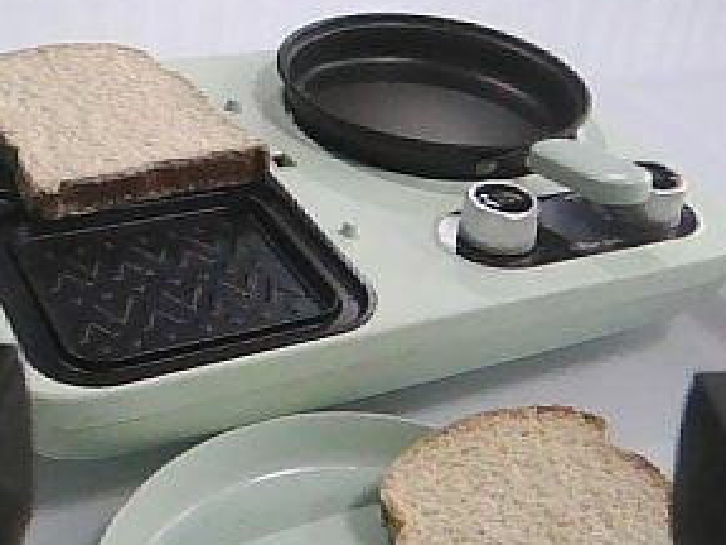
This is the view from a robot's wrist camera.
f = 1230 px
Judge whether the point at column 175, row 314 lies more than 0.3 meters away from the camera.
A: No
B: Yes
-> B: Yes
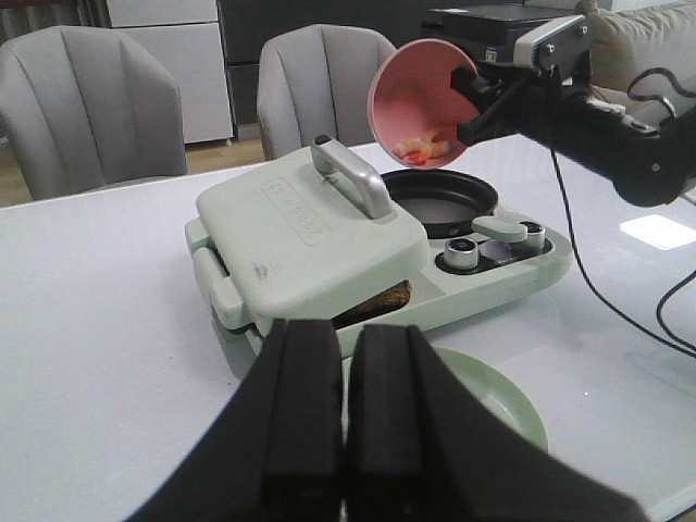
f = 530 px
Judge whether the point at column 79, row 445 lies more than 1 meter away from the camera.
A: No
B: Yes
-> A: No
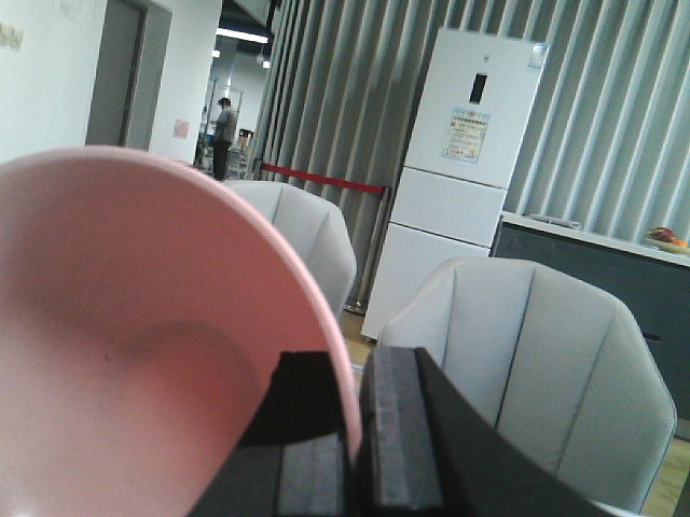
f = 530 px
Judge whether the point at column 442, row 187 lies more than 1 meter away from the camera.
A: No
B: Yes
-> B: Yes
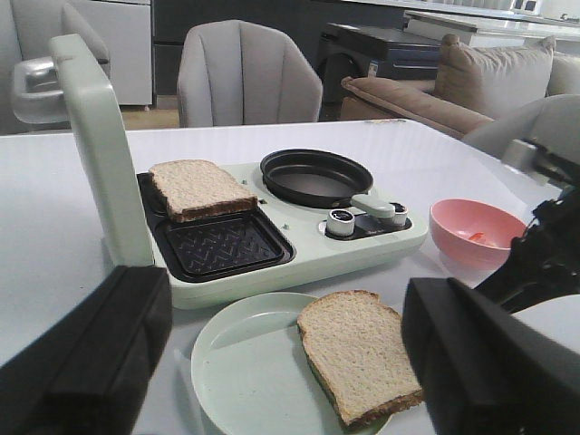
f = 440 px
Judge whether the point at column 295, row 328 lies more than 0.2 meters away from the camera.
A: No
B: Yes
-> B: Yes
